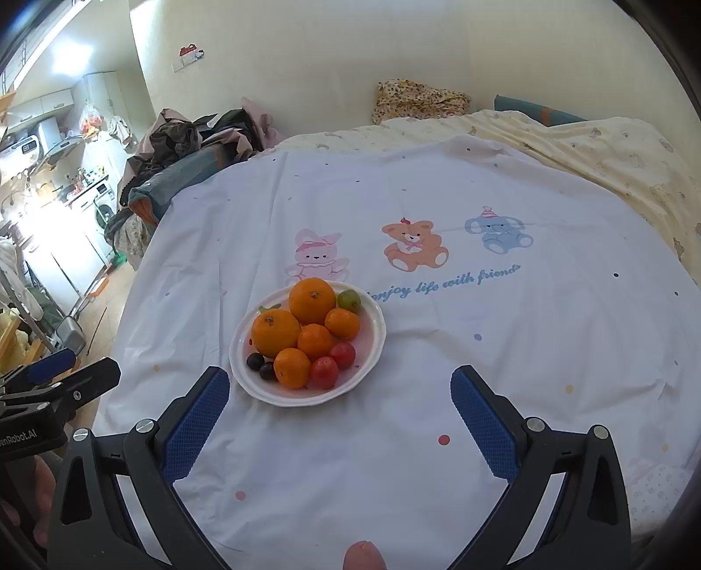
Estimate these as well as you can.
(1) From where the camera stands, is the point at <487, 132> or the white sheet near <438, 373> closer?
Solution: the white sheet near <438, 373>
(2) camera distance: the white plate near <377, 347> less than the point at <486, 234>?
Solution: yes
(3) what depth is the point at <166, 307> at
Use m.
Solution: 0.407 m
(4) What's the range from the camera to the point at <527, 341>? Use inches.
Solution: 10.1 in
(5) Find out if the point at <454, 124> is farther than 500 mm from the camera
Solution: yes
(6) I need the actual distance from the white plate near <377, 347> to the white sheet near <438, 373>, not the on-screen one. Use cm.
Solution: 7.4 cm
